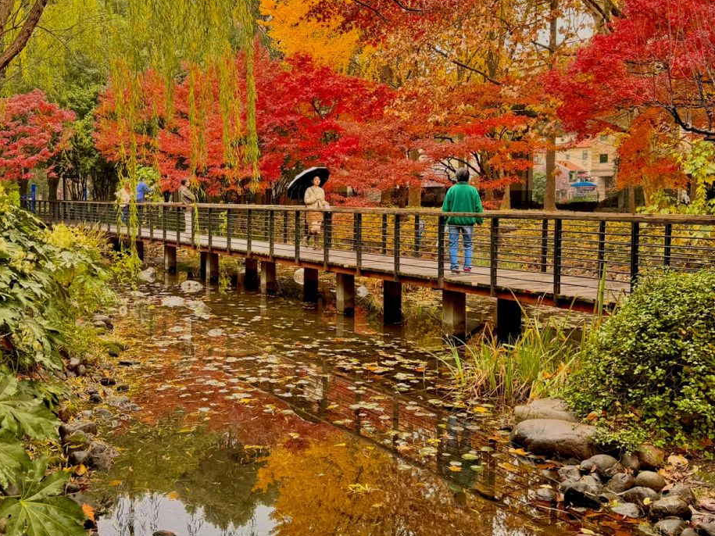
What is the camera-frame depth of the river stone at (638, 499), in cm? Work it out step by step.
Edges: (619, 496), (658, 495)
Real size across the view ≈ 25.0 cm
Size in pixels = √((658 - 619)² + (496 - 495)²) = 39 px
Focal length ≈ 630 px
Depth = focal length · real size / size in pixels = 630 · 25.0 / 39 = 403.8 cm
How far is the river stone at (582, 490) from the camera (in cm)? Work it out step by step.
Edges: (562, 487), (602, 487)
Real size across the view ≈ 25.9 cm
Size in pixels = 602 - 562 = 40 px
Depth = focal length · real size / size in pixels = 630 · 25.9 / 40 = 407.9 cm
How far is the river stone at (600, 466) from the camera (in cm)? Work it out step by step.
Edges: (584, 460), (619, 471)
Real size across the view ≈ 26.3 cm
Size in pixels = √((619 - 584)² + (471 - 460)²) = 37 px
Depth = focal length · real size / size in pixels = 630 · 26.3 / 37 = 447.8 cm
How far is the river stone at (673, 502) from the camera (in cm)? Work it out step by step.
Edges: (650, 509), (691, 509)
Real size across the view ≈ 25.0 cm
Size in pixels = 691 - 650 = 41 px
Depth = focal length · real size / size in pixels = 630 · 25.0 / 41 = 384.1 cm
